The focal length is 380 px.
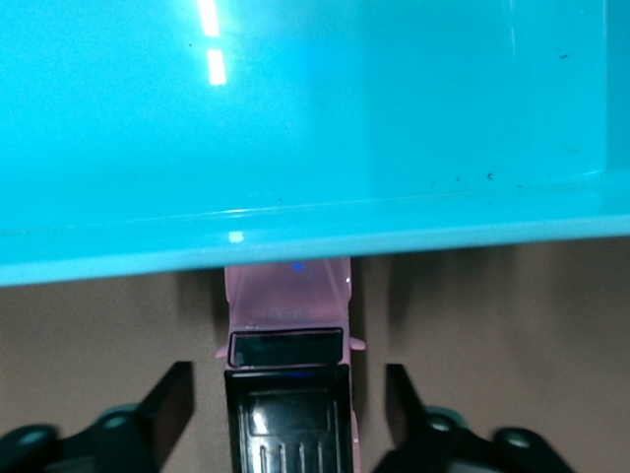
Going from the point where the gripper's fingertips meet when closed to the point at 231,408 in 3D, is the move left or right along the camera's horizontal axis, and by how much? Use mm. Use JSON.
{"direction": "left", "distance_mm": 22}

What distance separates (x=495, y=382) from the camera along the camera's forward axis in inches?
6.92

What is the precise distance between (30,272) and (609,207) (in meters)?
0.165

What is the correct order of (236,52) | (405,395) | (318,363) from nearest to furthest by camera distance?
(405,395) → (318,363) → (236,52)

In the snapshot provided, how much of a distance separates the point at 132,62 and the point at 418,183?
0.138 meters

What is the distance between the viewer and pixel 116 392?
179 mm

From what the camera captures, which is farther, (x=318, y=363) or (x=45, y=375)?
(x=45, y=375)

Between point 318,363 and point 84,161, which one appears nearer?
point 318,363

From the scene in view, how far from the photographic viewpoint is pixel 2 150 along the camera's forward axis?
0.170 meters

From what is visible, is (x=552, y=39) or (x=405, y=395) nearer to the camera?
(x=405, y=395)

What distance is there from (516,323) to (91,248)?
0.568 feet

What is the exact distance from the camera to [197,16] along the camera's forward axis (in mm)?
168

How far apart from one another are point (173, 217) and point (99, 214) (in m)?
0.034

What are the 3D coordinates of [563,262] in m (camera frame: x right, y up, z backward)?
(0.113, -0.011, -0.174)

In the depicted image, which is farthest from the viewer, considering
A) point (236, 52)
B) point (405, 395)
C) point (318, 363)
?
point (236, 52)

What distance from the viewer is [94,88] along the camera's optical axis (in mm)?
168

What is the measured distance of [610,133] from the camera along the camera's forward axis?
0.567 feet

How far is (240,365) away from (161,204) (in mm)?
81

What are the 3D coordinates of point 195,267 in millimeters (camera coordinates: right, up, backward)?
(-27, -7, -84)

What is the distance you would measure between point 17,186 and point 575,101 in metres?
0.256

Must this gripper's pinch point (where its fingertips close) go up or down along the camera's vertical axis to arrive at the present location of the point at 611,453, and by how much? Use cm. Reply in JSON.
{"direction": "down", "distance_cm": 4.2}

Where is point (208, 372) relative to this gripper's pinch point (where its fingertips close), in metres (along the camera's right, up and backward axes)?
(-0.041, -0.004, -0.015)

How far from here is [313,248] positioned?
8.6cm

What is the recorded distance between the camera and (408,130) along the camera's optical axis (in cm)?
16.9

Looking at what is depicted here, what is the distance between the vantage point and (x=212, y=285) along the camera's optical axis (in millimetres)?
177

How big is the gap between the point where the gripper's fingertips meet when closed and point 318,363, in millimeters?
25

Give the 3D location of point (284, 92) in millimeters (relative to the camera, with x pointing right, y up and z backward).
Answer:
(-14, 65, -168)
